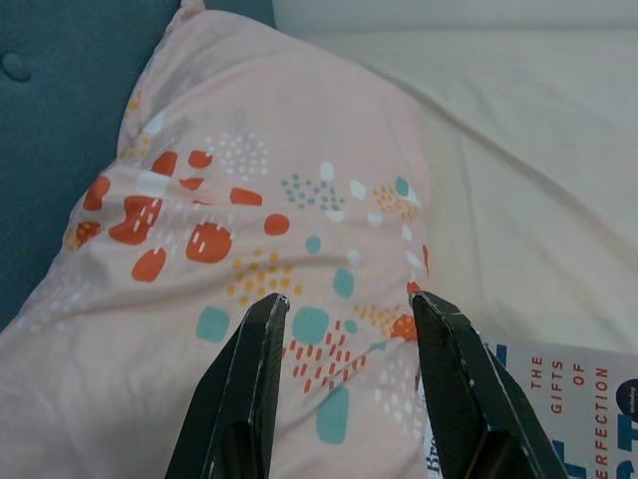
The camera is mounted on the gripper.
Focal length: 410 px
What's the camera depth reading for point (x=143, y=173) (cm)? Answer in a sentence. That's 33.4 centimetres.
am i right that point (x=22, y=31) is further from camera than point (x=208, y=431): Yes.
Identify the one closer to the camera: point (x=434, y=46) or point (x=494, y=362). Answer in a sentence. Pretty sure it's point (x=494, y=362).
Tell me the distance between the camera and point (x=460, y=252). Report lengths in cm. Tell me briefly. 48.1 centimetres.
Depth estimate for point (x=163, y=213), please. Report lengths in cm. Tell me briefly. Approximately 31.6 centimetres.
